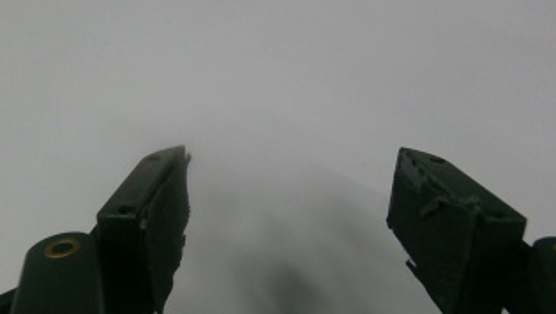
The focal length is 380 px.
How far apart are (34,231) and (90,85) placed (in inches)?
2.92

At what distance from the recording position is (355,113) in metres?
0.178

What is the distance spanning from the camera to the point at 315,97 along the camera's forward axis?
0.181 metres

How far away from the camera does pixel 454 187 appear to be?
0.268 ft

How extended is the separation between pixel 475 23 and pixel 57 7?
0.772 ft

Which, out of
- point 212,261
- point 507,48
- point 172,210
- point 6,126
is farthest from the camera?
point 507,48

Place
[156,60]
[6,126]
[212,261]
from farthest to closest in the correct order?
[156,60] > [6,126] > [212,261]

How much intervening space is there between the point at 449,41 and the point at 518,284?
0.170 metres

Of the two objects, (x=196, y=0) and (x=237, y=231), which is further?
(x=196, y=0)

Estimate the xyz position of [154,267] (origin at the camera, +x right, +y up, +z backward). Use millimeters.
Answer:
(-25, -22, -74)

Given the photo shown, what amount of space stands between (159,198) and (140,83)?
117 mm

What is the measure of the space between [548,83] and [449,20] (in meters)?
0.060

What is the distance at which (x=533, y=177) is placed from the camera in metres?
0.165

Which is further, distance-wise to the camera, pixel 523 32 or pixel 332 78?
pixel 523 32

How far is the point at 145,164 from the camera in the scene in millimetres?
89

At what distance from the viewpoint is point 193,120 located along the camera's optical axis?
0.168 m

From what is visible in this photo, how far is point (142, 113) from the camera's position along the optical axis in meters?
0.169

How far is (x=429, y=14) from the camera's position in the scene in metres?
0.225

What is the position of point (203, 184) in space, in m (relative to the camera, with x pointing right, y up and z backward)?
(-0.030, -0.011, -0.151)

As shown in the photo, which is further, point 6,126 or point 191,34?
point 191,34

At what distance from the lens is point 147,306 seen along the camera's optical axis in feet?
0.242

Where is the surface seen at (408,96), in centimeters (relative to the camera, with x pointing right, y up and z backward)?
(6.2, 2.9, -18.7)
